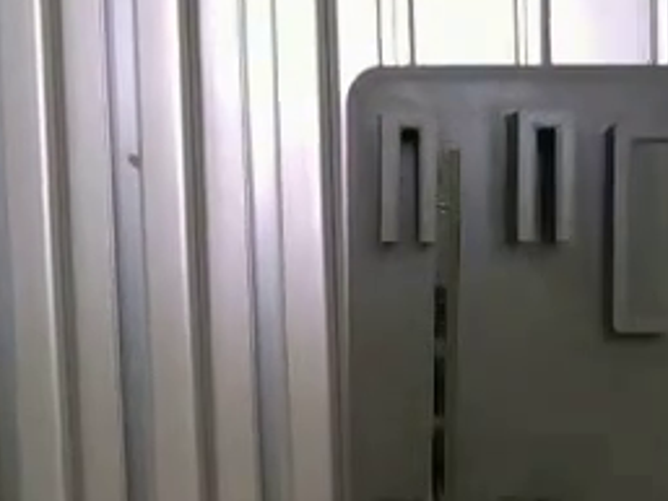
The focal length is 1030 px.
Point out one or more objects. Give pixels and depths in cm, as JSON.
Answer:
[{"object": "desk", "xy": [131, 320], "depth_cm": 30.6}]

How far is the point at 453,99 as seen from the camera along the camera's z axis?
29.1 centimetres

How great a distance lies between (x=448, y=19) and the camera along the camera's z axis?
29.7cm

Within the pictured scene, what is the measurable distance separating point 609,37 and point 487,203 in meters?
0.060

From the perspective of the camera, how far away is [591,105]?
0.289 metres

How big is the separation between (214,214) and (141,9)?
63 mm

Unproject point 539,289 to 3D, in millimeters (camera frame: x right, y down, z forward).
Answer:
(59, 11, 291)

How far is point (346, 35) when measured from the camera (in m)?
0.299

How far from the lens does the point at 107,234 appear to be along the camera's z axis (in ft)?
0.994

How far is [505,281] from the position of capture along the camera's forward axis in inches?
11.46

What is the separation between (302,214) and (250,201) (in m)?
0.016

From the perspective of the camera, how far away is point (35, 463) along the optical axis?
0.304 metres

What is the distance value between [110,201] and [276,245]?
2.00 inches

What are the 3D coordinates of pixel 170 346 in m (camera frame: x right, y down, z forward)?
(-0.048, 0.029, 0.303)

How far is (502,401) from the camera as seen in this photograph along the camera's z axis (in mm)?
292
